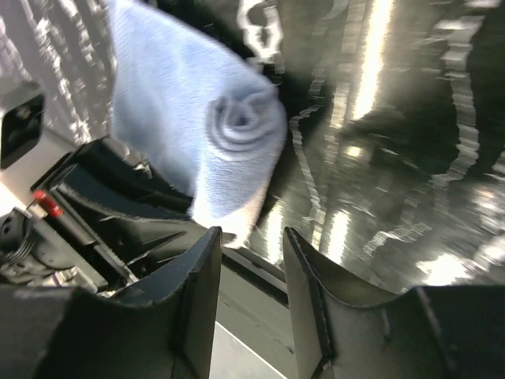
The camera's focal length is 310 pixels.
the blue towel seen at column 206, row 118 left or right of hand ... left
